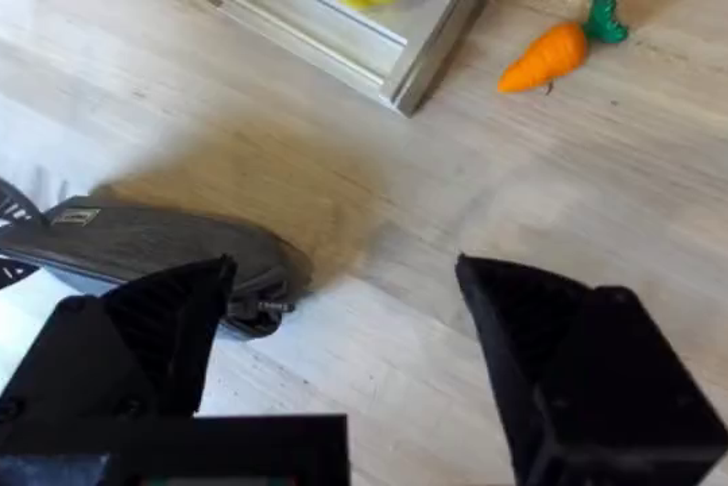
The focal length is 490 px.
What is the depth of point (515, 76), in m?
0.313
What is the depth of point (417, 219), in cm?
35.6
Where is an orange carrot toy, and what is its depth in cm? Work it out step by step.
Pixel: (556, 54)
Edge pixels: (548, 31), (572, 71)
Size in pixels = √((572 − 548)² + (71 − 31)²) = 47 px
Real size ≈ 2.8 cm
Distance = focal length × real size ÷ size in pixels = 490 × 2.8 ÷ 47 = 29.2 cm
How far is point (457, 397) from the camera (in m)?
0.350
